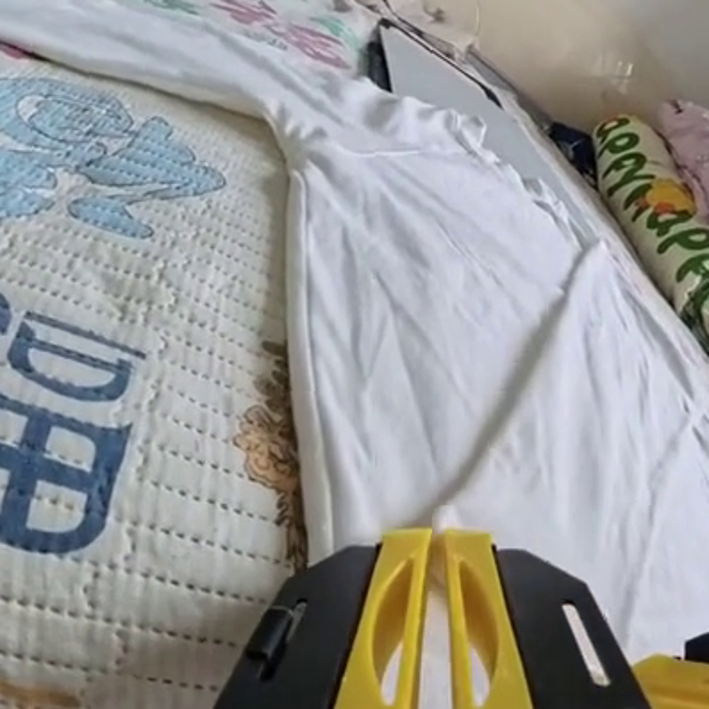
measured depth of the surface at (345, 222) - 48.6 centimetres.
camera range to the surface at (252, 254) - 40.7 centimetres.
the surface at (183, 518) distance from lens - 21.9 centimetres.
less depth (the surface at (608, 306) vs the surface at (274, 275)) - The surface at (274, 275).
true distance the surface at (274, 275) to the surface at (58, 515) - 25.3 centimetres.
